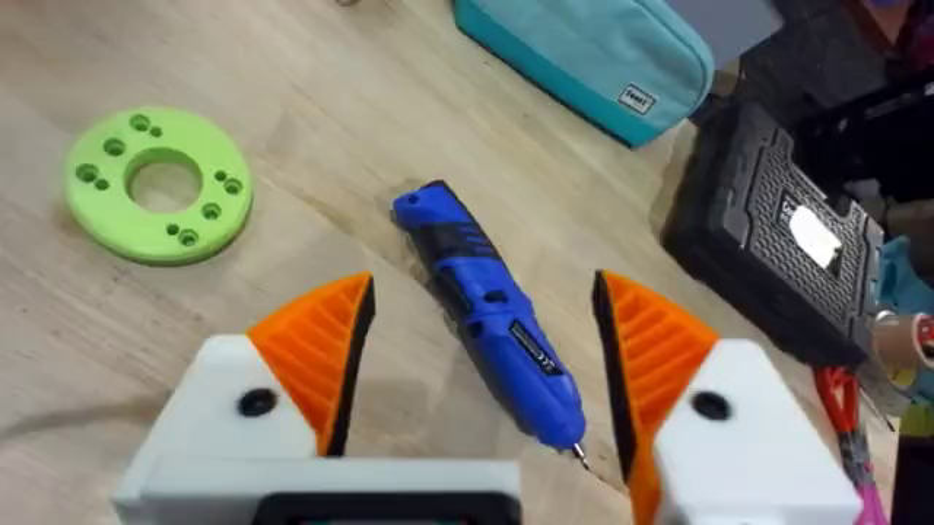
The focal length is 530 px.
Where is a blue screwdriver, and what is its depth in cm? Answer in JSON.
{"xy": [488, 305], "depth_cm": 33.7}
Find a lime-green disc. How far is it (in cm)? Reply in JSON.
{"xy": [148, 136], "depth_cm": 29.2}
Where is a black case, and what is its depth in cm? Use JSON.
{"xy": [809, 304], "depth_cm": 46.9}
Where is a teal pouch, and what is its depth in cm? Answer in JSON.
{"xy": [610, 53], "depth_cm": 42.6}
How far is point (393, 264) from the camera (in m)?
0.364
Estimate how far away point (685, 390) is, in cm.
12.5
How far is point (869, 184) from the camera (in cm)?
219.2
